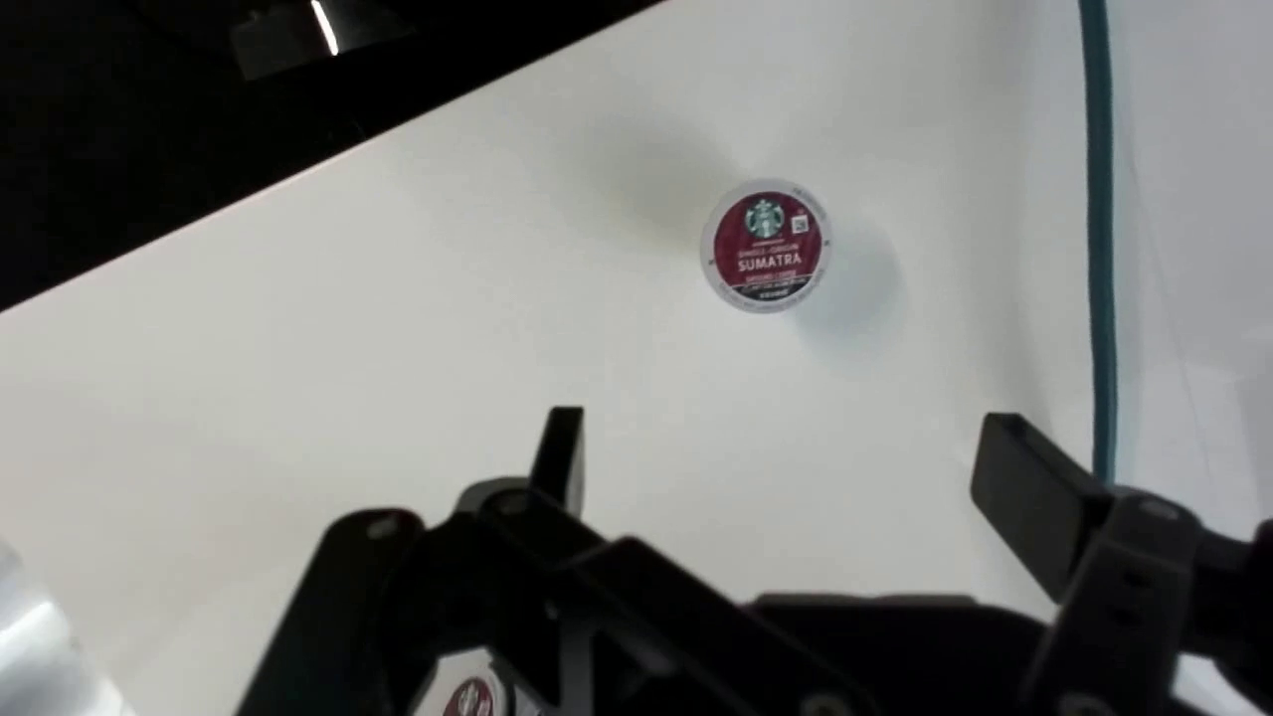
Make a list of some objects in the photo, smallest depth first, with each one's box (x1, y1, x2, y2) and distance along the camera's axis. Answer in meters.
- teal cord: [1079, 0, 1118, 484]; 0.293 m
- shiny metal object: [0, 543, 133, 716]; 0.381 m

